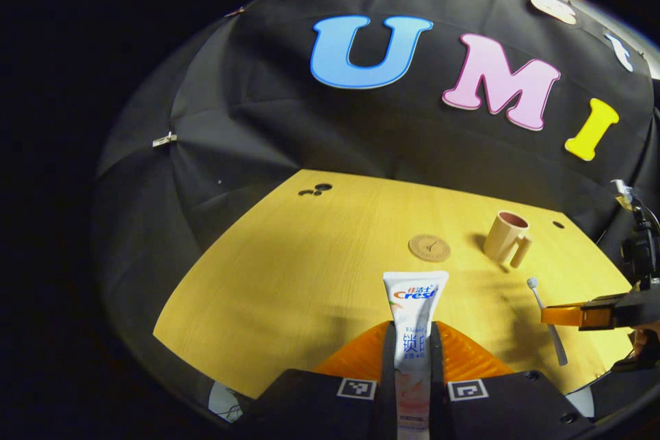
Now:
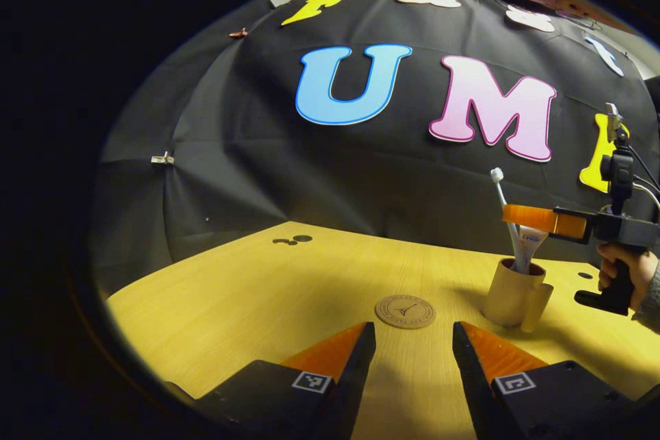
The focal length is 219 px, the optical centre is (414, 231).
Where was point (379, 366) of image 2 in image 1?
hidden
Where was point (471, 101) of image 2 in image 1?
[482, 76]
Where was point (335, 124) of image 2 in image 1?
[353, 87]
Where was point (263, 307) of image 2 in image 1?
[327, 258]
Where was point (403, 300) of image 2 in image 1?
[426, 239]
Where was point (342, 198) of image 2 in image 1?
[357, 151]
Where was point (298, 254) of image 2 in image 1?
[327, 207]
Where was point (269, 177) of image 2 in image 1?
[282, 136]
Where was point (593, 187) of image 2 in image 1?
[576, 155]
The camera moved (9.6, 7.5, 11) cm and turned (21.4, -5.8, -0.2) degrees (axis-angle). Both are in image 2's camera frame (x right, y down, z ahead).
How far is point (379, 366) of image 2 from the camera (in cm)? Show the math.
Match in image 1: hidden, so can't triangulate
Depth by eye ≈ 20.4 cm
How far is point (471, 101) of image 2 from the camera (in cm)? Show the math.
Match in image 1: (482, 76)
Lens distortion: too large to triangulate
Depth by eye ≈ 45.7 cm
